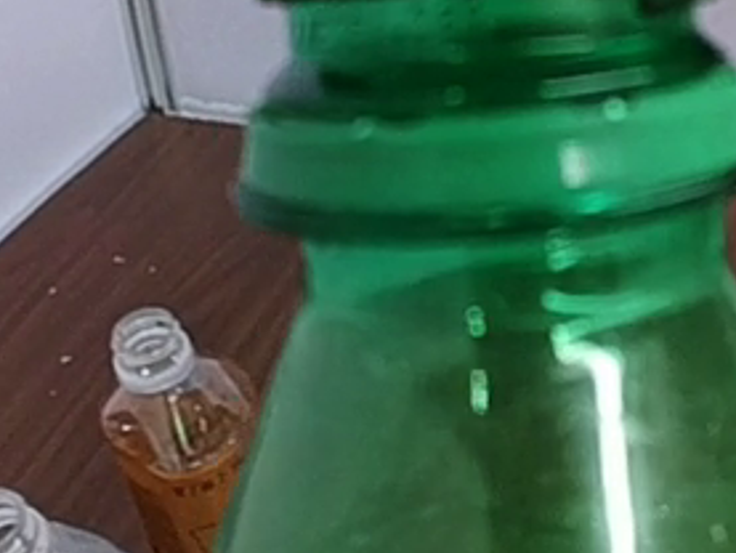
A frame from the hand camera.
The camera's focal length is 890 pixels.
1. Between point (248, 19) and point (623, 527), how far is it, in centimeters? Return JSON.
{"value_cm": 84.6}
2. Distance from point (14, 1) to point (205, 245), in centimeters? Return JSON.
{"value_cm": 29.0}
3. point (205, 245) vs point (144, 158), which is further away
Return JSON.
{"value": "point (144, 158)"}
4. Give me the depth of point (453, 105). (in centimeters) Return JSON.
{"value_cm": 5.2}
5. Camera-to-point (623, 527) range, in centimeters? Return JSON.
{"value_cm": 5.0}
